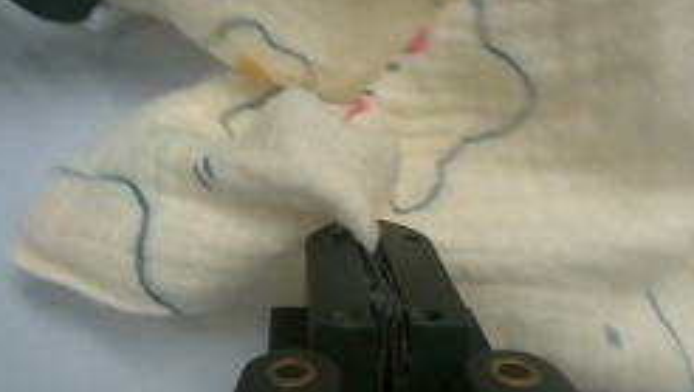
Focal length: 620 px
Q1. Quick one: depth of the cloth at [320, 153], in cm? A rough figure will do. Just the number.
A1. 11

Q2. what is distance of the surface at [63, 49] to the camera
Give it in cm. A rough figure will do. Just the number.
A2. 18

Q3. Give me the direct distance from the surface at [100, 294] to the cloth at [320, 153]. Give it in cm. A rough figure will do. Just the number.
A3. 5

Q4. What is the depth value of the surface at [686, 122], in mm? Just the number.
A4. 119

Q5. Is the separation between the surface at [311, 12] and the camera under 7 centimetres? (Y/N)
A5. N

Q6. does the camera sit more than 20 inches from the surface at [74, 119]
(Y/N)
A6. N

